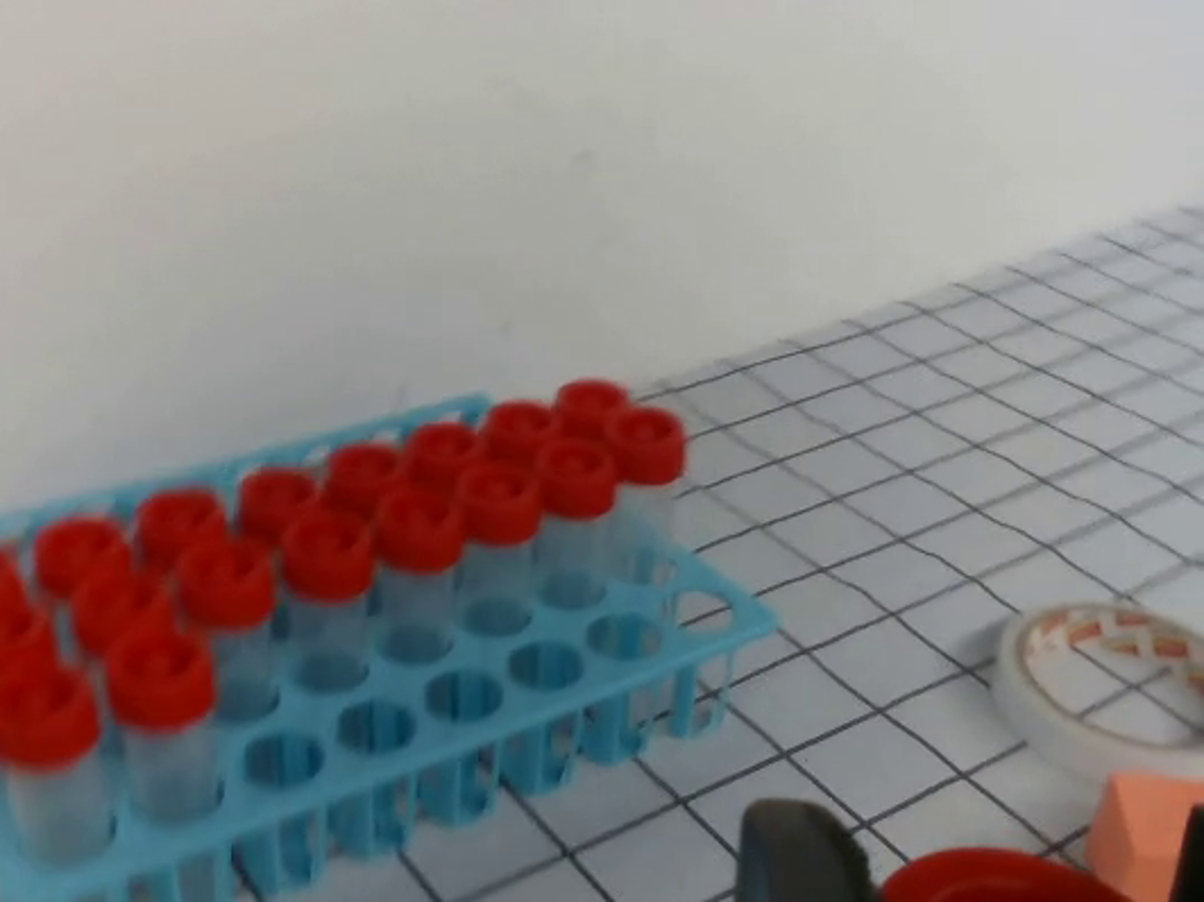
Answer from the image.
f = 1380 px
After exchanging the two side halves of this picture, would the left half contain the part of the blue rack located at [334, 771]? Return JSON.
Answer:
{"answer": "no"}
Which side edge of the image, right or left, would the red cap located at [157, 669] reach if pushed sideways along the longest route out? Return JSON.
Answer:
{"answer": "right"}
